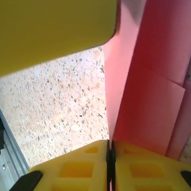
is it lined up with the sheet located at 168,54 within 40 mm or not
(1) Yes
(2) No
(2) No
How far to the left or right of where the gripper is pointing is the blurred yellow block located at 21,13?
0.6 in left
